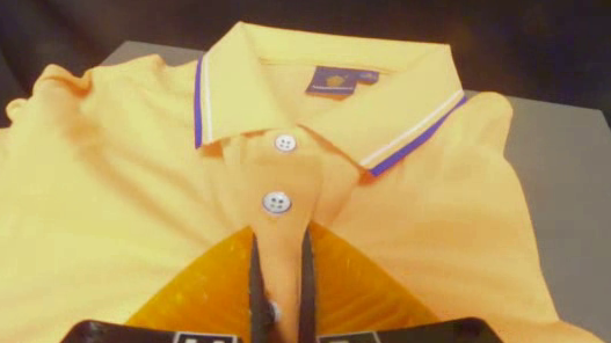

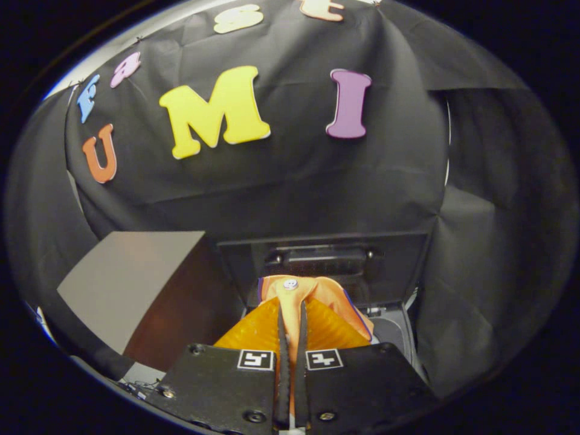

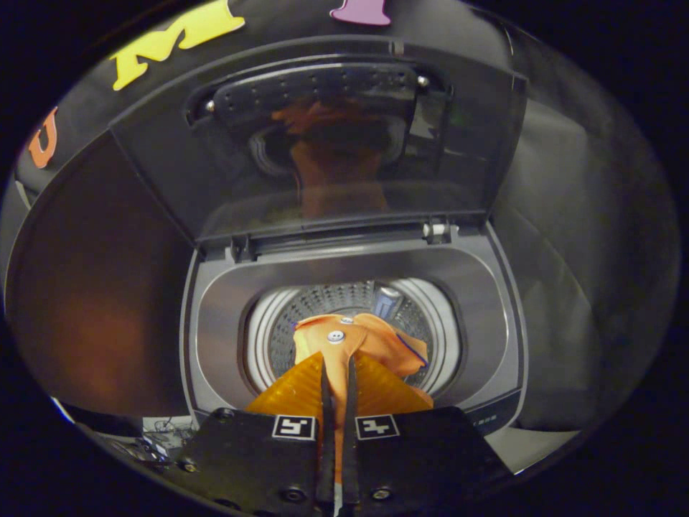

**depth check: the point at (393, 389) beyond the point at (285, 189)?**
No

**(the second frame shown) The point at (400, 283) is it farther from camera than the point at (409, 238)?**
Yes

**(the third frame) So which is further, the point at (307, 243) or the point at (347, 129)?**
The point at (307, 243)

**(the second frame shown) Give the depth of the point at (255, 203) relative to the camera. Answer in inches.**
26.7 inches

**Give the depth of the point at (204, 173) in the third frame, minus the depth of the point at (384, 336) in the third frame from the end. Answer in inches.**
3.5 inches

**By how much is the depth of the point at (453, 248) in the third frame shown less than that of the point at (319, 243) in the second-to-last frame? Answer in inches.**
2.4 inches

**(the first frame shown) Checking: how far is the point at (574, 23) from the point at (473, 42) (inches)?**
7.6 inches

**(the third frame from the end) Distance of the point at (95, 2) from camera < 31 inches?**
Yes

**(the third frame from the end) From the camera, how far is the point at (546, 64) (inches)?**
20.9 inches

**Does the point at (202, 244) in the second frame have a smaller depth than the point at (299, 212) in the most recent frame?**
No

